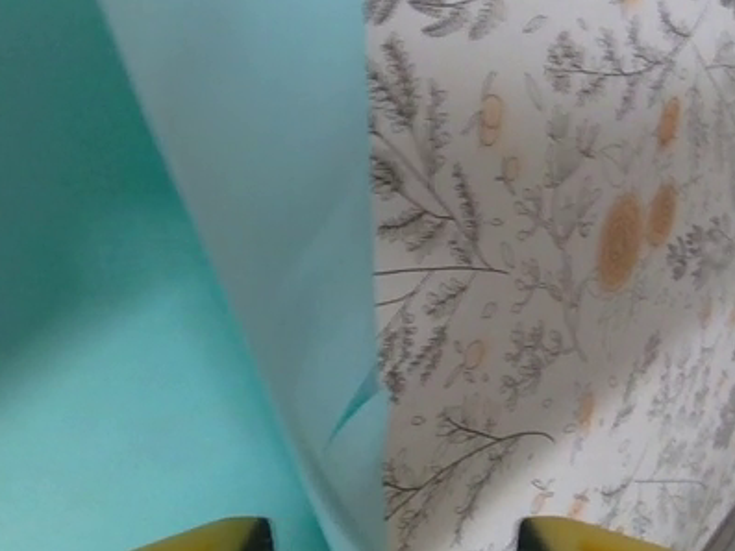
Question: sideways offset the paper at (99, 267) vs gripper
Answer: For the paper at (99, 267): 4.8 cm to the left.

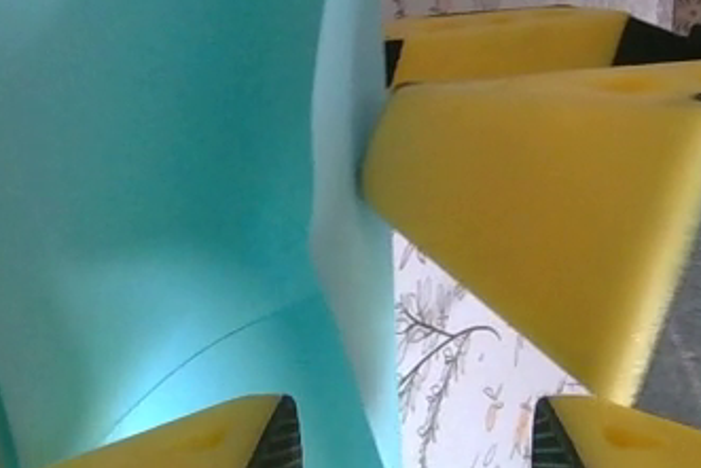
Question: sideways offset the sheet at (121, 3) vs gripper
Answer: For the sheet at (121, 3): 3.5 cm to the left.

